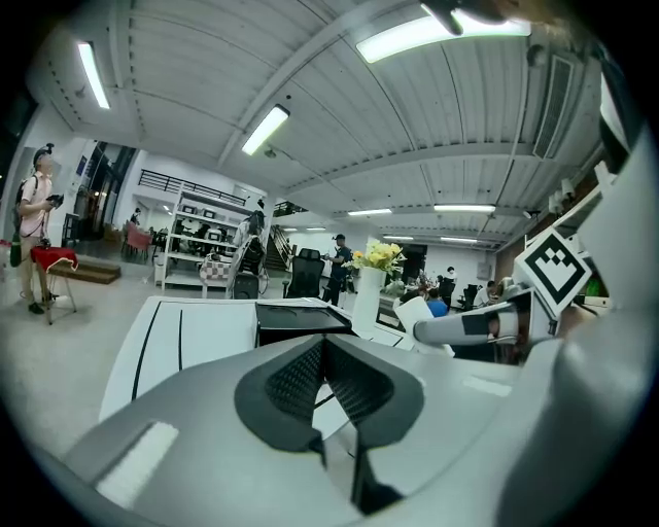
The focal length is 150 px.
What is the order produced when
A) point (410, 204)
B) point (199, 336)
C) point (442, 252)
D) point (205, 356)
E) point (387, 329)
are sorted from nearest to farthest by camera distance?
point (205, 356), point (199, 336), point (387, 329), point (410, 204), point (442, 252)

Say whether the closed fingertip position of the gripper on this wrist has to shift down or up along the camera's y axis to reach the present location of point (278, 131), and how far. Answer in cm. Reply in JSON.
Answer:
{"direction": "up", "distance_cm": 212.6}

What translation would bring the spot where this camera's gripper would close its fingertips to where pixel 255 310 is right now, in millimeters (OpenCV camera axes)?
(-181, 71, 249)

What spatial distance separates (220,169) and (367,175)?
11.173 feet

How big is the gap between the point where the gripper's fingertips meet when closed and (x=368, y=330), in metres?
0.507

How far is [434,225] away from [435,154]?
11.936 feet

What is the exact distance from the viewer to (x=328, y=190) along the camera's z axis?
3929mm

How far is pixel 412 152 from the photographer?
1.917m

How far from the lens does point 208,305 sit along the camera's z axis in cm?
46.8

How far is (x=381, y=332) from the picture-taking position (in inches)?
21.25

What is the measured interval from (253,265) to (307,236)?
13.074ft

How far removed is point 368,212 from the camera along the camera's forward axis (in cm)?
375.6

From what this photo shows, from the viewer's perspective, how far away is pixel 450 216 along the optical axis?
11.907 ft

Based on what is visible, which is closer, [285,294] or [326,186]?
[285,294]

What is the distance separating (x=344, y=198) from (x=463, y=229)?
415.3 centimetres

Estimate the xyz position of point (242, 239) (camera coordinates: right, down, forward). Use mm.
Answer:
(-967, -250, 1682)

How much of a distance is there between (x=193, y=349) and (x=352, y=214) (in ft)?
14.164

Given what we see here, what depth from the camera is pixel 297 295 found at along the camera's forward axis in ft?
7.670

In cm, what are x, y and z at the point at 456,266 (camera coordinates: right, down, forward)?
(453.0, 18.7, 442.1)

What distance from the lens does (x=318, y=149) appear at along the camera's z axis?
2389mm

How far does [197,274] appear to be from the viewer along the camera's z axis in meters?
3.074

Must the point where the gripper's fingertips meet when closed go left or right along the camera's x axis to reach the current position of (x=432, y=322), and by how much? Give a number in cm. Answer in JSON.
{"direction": "right", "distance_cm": 10.3}

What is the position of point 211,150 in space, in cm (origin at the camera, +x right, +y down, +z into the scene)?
(-243.3, -236.1, 246.0)

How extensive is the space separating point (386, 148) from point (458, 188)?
5.955ft

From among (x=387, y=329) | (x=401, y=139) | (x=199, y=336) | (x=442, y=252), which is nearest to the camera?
(x=199, y=336)

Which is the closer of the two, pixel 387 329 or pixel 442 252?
pixel 387 329

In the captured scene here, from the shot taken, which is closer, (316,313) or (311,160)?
(316,313)
